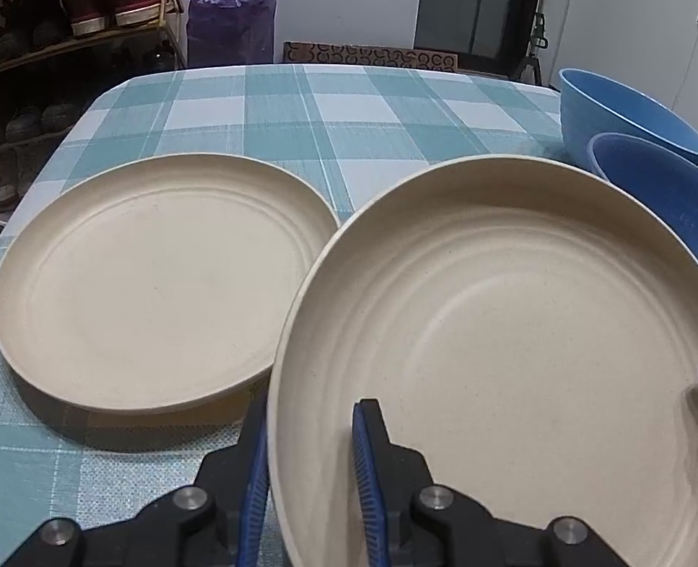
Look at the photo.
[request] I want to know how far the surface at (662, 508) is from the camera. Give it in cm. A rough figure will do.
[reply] Roughly 12 cm from the viewpoint.
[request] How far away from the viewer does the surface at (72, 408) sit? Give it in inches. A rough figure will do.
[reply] Around 7 in.
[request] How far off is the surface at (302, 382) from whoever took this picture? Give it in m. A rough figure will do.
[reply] I'd say 0.12 m.
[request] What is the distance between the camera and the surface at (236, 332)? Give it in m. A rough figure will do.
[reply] Looks like 0.21 m.
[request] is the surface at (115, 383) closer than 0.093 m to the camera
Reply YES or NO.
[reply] NO.
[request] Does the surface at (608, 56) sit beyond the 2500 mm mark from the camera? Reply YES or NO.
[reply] NO.
